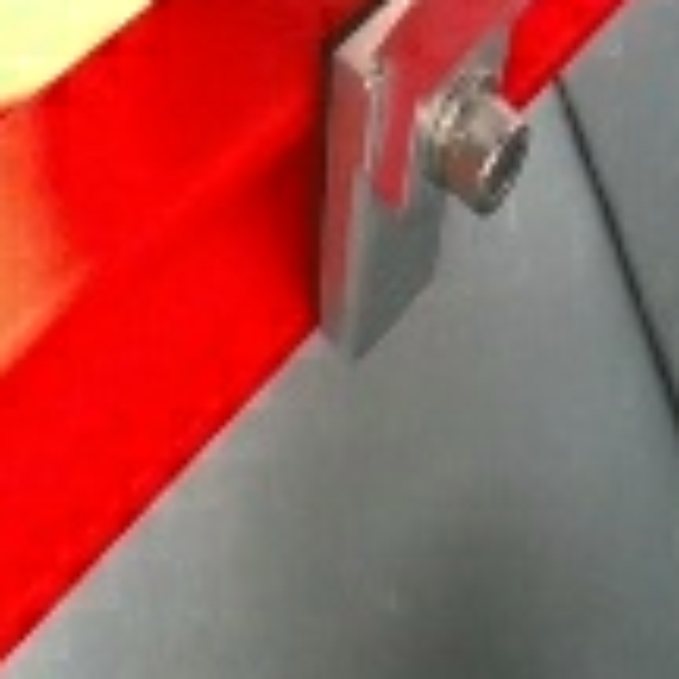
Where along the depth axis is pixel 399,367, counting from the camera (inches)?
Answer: about 11.5 inches
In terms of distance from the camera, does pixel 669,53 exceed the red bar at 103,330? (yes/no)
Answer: yes
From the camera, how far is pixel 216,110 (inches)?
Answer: about 4.8 inches
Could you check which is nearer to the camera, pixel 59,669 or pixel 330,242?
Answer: pixel 330,242
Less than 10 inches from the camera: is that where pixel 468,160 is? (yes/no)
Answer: yes
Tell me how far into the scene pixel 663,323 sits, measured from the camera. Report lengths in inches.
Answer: about 11.6 inches
